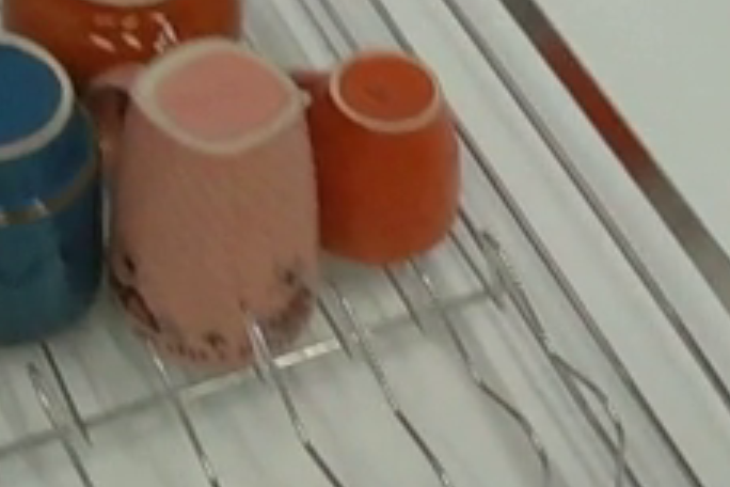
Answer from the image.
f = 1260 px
Is the width of the pink cup smaller than 10 cm? (Y/N) -> Y.
Which way, right or left, should the pink cup be shifted to be centred horizontally in the image? -> Right.
